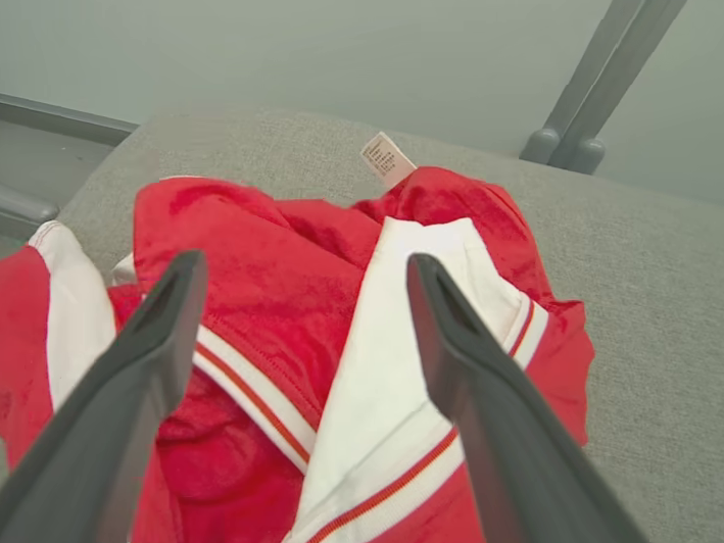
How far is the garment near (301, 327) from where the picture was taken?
21.3 centimetres
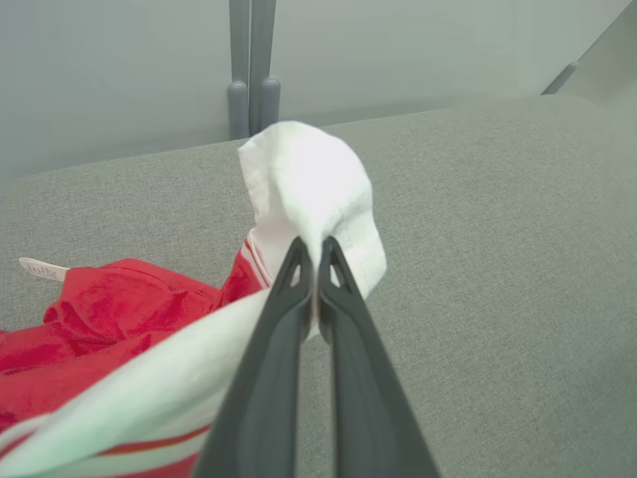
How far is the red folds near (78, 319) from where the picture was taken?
20.5 centimetres
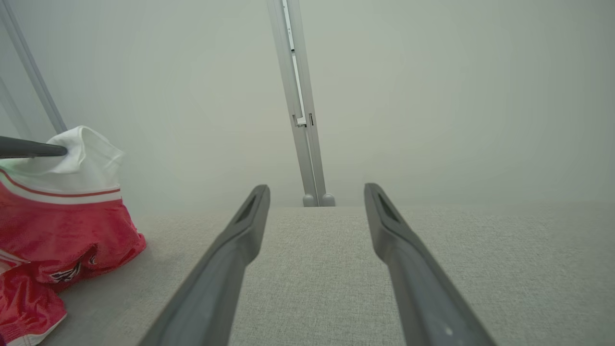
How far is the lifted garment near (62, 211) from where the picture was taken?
27.3 centimetres
